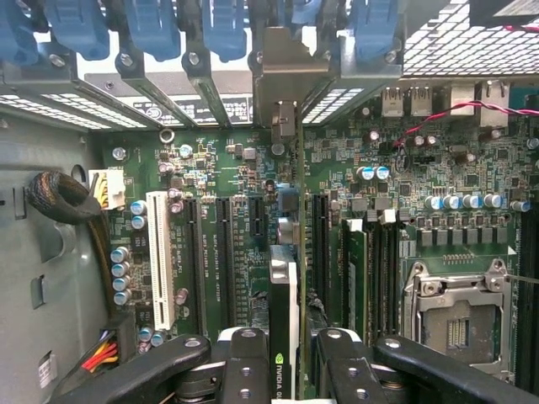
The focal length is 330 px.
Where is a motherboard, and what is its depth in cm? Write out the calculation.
Pixel: (413, 223)
Edges: (111, 236), (519, 248)
Span in pixels = √((519 - 111)² + (248 - 236)²) = 408 px
Real span ≈ 27.3 cm
Distance = focal length · real span / span in pixels = 330 · 27.3 / 408 = 22.1 cm
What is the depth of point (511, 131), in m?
0.218
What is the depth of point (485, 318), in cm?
22.6
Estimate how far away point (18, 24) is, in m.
0.089
